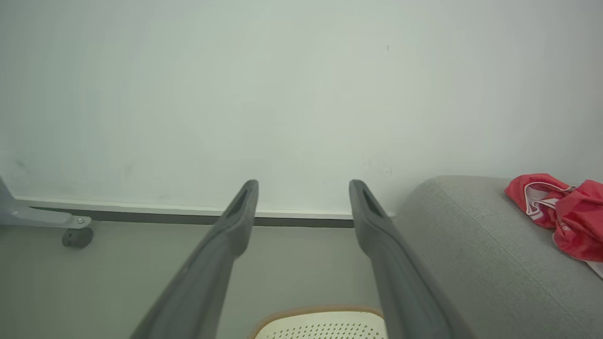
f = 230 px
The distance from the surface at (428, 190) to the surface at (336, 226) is 0.35 meters.
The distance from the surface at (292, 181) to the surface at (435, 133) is 0.46 meters.
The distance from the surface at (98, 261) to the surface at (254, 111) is 0.55 meters.
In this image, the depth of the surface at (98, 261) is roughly 0.56 meters.
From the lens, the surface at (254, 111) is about 0.56 meters away.
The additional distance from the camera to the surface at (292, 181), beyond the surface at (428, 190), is 0.09 meters.
